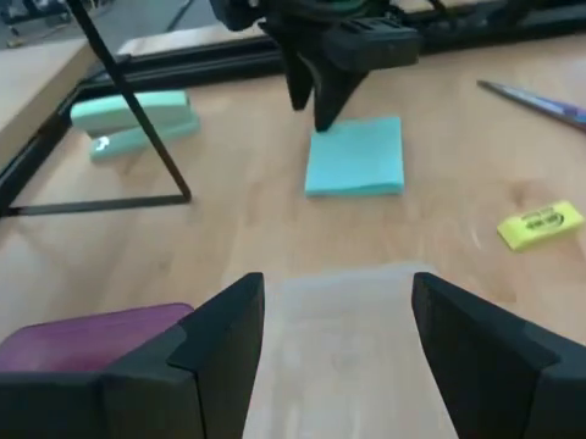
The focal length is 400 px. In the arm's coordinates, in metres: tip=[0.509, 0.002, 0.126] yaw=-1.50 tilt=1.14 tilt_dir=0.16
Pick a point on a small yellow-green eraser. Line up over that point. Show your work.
Small yellow-green eraser: pixel (538, 224)
Going straight down, the gripper lands at: (372, 436)
Error right in the picture ≈ 0.120 m
Error up in the picture ≈ 0.114 m
Picture right, in the arm's axes = (cos(yaw), sin(yaw)) = (cos(-1.50), sin(-1.50)) = (0.071, -0.997)
Picture up, in the arm's axes = (-sin(yaw), cos(yaw)) = (0.997, 0.071)
Move = error right × picture right + error up × picture up = 0.120 × (0.071, -0.997) + 0.114 × (0.997, 0.071) = (0.122, -0.112) m
Target = tip + move = (0.509, 0.002) + (0.122, -0.112) = (0.631, -0.110) m
Length of the move = √(0.122² + (-0.112)²) = 0.166 m
Lined up before moving (within 0.02 m)? 0.166 ≥ 0.02, so no
